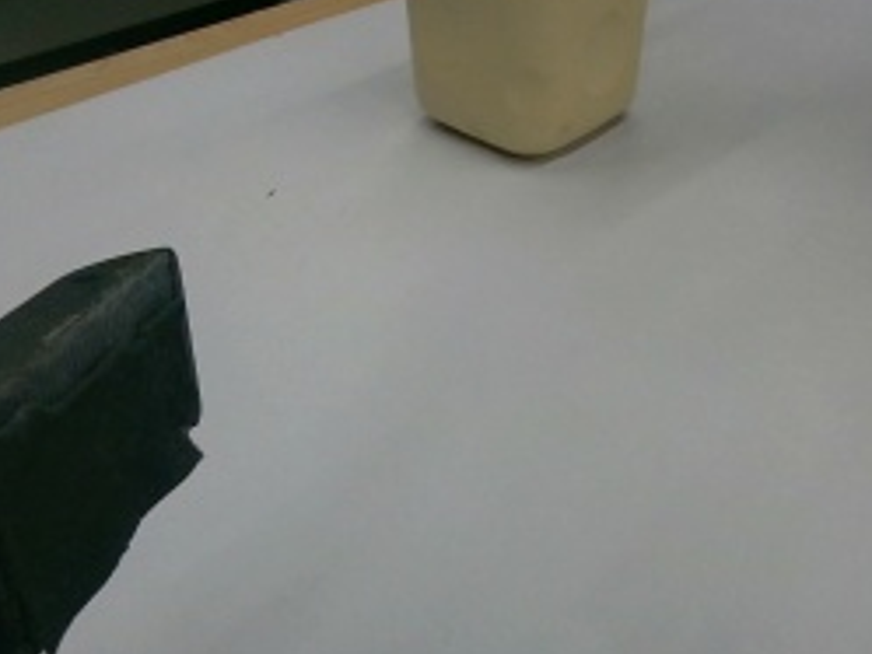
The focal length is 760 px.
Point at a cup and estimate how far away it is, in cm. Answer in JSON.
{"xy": [530, 15], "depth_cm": 28.1}
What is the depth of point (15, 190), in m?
0.316
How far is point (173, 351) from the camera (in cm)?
8.4
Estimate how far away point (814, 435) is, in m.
0.213
